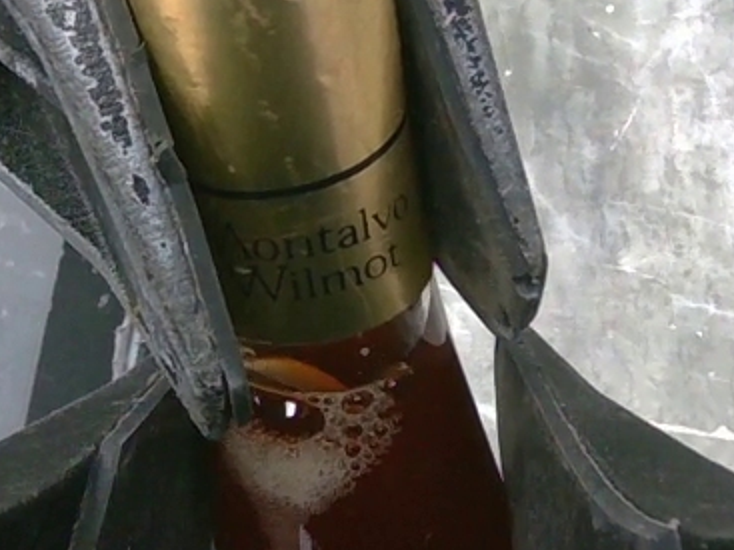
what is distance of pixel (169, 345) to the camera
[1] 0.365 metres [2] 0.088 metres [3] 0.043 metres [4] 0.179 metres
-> [2]
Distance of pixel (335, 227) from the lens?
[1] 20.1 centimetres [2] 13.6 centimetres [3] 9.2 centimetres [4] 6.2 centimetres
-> [3]
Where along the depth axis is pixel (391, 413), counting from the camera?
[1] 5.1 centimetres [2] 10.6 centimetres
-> [2]
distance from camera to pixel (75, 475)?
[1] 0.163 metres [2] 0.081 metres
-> [2]
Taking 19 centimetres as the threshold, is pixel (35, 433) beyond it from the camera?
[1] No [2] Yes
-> [1]
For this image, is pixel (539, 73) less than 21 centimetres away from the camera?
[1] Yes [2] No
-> [2]
